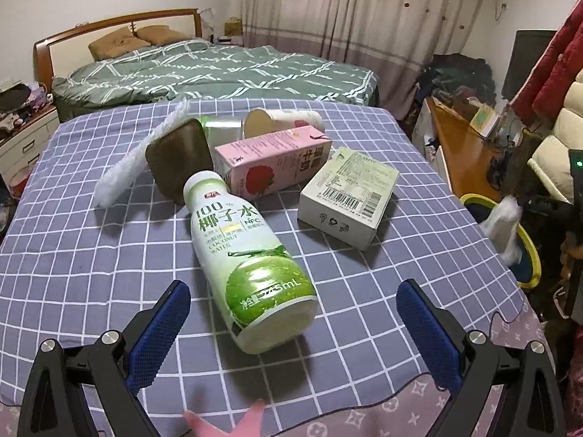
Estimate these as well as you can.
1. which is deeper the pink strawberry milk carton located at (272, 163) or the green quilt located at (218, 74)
the green quilt
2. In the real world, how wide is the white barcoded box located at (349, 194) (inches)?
2.9 in
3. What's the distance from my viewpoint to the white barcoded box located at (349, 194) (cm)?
22.6 cm
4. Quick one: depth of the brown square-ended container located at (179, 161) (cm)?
21.9 cm
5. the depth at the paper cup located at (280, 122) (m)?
0.261 m
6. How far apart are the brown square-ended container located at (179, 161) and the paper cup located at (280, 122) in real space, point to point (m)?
0.114 m
